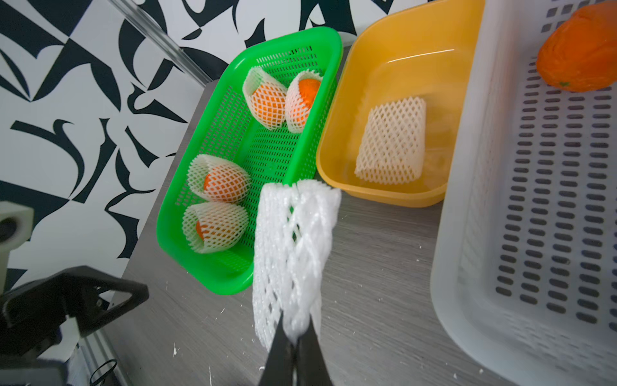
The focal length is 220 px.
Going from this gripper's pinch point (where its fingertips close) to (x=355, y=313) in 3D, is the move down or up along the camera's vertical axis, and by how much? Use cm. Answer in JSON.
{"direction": "down", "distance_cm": 8.2}

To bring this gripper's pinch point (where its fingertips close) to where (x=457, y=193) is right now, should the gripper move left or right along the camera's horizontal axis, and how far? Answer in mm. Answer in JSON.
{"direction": "right", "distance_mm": 115}

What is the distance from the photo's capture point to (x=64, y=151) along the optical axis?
0.520m

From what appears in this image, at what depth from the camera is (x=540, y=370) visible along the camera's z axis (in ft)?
0.366

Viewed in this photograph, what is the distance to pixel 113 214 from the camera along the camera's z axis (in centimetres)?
61.4

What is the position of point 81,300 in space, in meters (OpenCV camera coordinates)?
(-0.220, 0.101, 0.220)

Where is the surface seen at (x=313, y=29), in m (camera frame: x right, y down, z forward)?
(0.025, -0.233, 0.327)

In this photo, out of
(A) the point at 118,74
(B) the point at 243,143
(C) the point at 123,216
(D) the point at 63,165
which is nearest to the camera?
(B) the point at 243,143

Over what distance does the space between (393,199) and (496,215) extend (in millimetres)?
102

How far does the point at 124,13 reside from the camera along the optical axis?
22.17 inches

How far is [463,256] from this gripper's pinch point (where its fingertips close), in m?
0.130

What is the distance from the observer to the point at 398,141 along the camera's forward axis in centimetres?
25.4

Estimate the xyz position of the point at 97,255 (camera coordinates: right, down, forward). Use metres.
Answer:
(-0.555, 0.157, 0.601)

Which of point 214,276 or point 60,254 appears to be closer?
point 214,276

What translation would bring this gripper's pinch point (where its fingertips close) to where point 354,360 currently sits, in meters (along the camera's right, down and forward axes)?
(0.065, 0.123, 0.147)

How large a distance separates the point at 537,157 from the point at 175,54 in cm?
83.2

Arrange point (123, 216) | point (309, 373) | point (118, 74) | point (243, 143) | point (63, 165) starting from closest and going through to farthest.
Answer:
point (309, 373)
point (243, 143)
point (63, 165)
point (118, 74)
point (123, 216)

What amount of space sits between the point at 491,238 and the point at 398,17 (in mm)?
285

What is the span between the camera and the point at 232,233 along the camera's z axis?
352mm

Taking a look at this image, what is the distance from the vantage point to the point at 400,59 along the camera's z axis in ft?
1.112

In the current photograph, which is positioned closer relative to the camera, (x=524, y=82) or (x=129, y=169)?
(x=524, y=82)

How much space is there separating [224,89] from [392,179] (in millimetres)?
360

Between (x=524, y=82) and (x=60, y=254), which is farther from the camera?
(x=60, y=254)

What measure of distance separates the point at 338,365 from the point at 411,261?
0.459 feet

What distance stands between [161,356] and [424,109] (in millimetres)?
584

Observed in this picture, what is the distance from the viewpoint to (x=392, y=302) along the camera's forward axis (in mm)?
242

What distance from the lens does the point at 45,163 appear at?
49.9 cm
